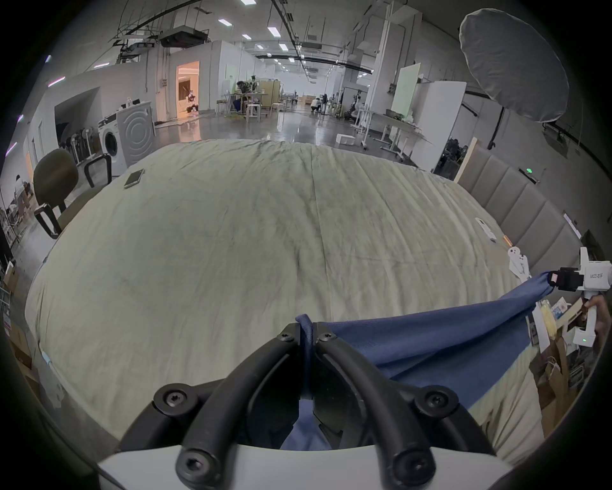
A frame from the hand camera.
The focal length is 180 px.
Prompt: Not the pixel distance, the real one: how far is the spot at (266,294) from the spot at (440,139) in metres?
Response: approximately 3.207 meters

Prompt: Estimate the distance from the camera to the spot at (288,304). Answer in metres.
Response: approximately 0.253 meters

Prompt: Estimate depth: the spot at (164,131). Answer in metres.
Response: approximately 3.273 meters

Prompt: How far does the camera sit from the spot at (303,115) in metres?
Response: approximately 4.866 meters

